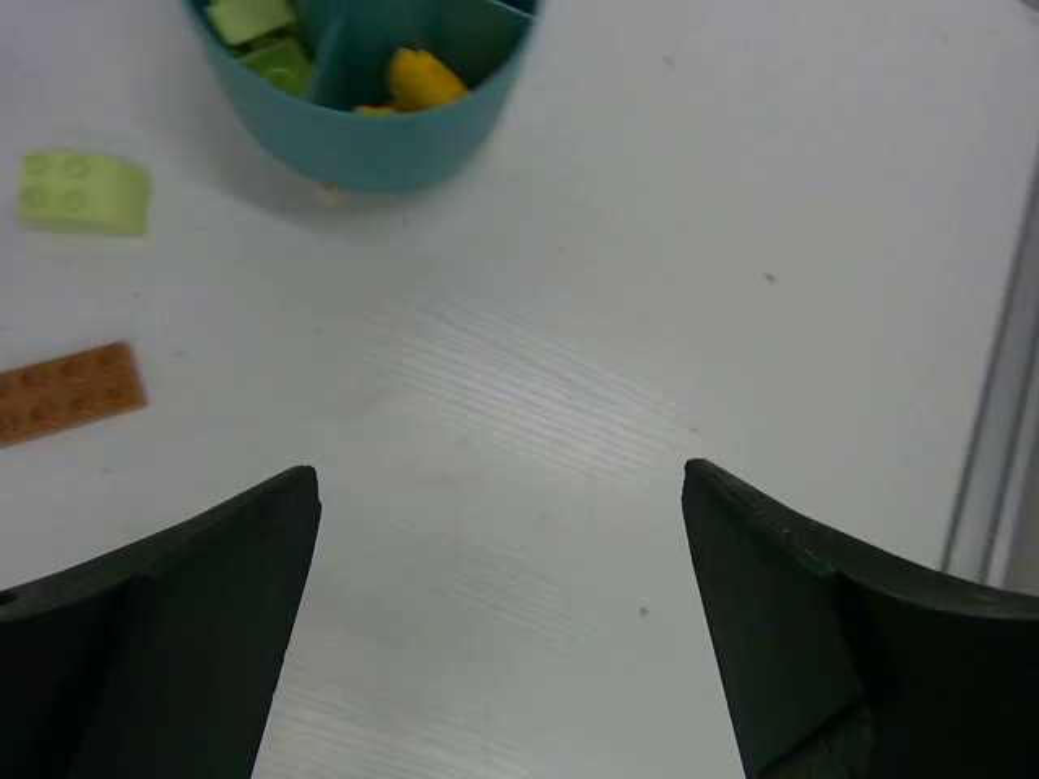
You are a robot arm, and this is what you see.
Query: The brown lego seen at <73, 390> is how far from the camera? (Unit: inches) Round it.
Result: about 11 inches
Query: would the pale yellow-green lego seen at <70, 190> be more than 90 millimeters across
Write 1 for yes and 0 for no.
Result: 0
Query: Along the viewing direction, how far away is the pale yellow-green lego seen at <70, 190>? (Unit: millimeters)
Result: about 290 millimeters
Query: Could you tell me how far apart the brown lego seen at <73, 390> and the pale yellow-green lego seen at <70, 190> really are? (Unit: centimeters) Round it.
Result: about 9 centimeters
